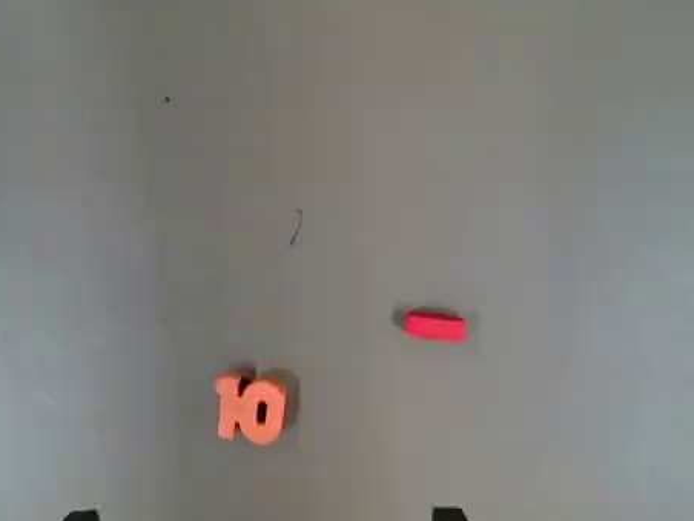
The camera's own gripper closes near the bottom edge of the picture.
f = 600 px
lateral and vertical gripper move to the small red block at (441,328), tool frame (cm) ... right: 8.2, up: 2.4
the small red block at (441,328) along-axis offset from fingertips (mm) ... 172
